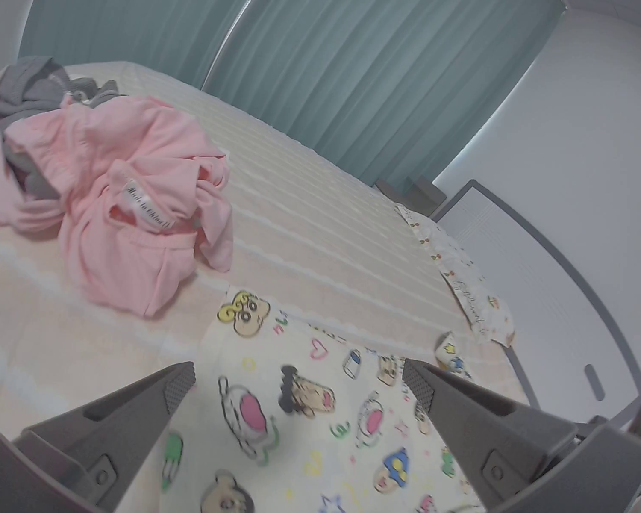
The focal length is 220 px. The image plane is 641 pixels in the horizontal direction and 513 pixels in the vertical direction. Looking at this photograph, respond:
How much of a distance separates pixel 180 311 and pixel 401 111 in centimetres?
155.9

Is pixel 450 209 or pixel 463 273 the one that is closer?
pixel 463 273

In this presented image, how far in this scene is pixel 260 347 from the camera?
0.19 m

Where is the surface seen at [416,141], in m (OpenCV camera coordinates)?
(0.670, -0.783, 1.376)

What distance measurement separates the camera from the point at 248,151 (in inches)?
20.87

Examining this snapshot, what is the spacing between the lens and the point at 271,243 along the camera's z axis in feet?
1.05

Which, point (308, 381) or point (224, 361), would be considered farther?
point (308, 381)

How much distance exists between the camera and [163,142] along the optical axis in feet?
0.53

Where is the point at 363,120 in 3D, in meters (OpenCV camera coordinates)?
(0.274, -0.829, 1.227)

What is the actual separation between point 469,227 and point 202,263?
54.46 inches

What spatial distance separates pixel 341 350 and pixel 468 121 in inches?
71.26

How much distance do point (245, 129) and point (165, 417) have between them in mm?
812

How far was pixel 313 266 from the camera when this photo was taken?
34.3cm

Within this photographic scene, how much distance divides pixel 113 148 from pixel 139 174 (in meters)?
0.04

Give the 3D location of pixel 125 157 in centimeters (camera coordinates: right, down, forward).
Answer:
(-16.3, -8.6, 13.6)

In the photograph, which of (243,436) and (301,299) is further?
(301,299)

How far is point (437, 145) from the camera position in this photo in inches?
55.45

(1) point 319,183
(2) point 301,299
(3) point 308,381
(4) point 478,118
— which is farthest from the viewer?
(4) point 478,118

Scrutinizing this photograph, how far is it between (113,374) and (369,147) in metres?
1.56

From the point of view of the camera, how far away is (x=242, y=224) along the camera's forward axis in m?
0.31

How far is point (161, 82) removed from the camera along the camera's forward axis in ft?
1.95

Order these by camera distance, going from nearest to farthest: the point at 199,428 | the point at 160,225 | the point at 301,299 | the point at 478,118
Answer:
the point at 199,428 → the point at 160,225 → the point at 301,299 → the point at 478,118

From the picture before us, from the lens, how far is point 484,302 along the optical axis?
642 millimetres
